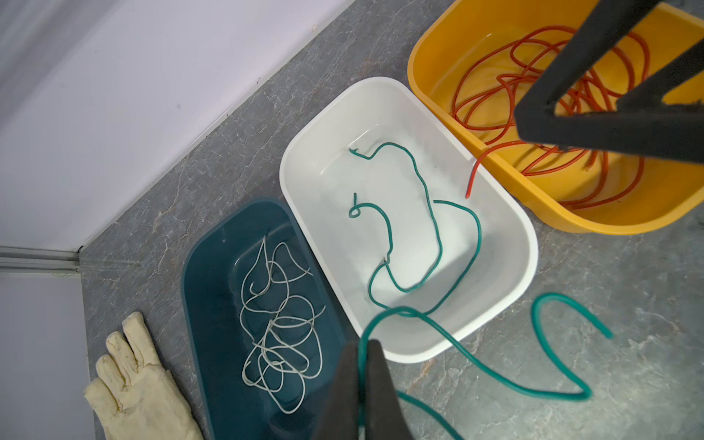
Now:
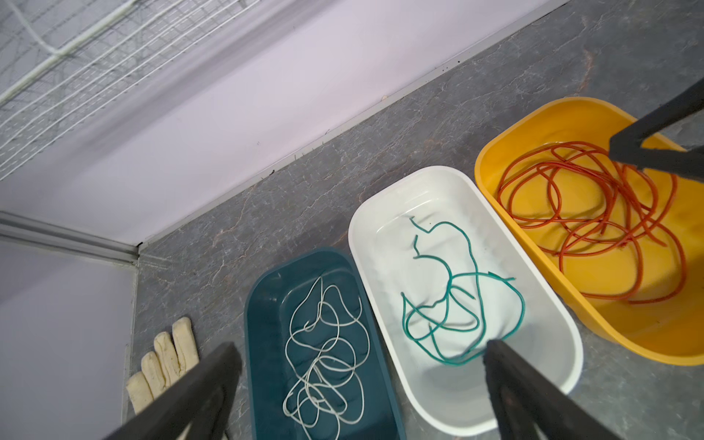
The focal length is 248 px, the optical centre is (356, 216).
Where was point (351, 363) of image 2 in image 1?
[309, 318]
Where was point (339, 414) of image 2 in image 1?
[302, 372]
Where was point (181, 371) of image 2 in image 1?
[139, 367]
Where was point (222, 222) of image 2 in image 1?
[160, 203]
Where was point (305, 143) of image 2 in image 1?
[235, 97]
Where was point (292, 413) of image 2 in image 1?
[255, 381]
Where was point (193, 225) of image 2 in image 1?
[129, 214]
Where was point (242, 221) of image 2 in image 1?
[180, 198]
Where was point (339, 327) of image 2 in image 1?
[288, 283]
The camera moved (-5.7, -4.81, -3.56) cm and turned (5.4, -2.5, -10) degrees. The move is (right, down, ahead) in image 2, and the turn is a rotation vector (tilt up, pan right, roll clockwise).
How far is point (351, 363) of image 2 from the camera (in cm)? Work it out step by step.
Match in image 1: (309, 318)
Lens distortion: small, but non-square pixels can throw off triangulation
Depth by eye ~ 32.0 cm
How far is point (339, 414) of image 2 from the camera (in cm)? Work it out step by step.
Match in image 1: (302, 372)
Lens distortion: small, but non-square pixels can throw off triangulation
Depth by eye ~ 30.3 cm
